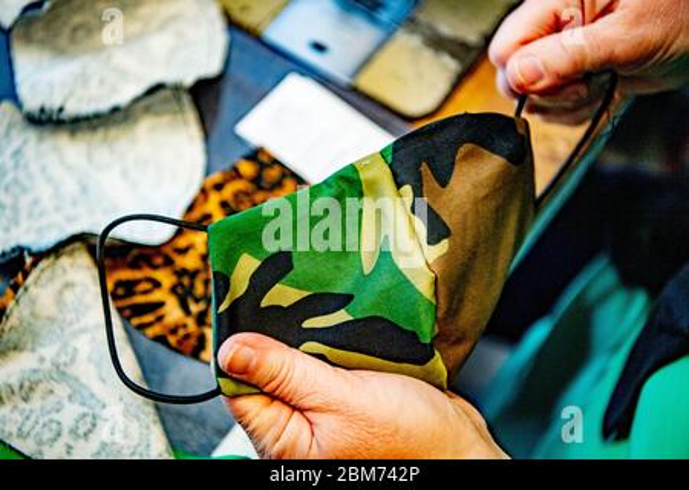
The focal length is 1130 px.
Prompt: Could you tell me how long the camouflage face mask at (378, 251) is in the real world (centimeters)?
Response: 25.2 cm

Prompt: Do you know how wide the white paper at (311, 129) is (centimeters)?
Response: 5.9 cm

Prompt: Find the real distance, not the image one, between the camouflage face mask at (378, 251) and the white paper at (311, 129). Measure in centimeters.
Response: 20.3 cm

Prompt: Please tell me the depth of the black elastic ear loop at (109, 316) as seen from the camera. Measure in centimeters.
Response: 56.8 cm

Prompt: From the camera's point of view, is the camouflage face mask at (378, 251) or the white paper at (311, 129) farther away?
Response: the white paper

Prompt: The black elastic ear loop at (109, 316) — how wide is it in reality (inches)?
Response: 2.5 in

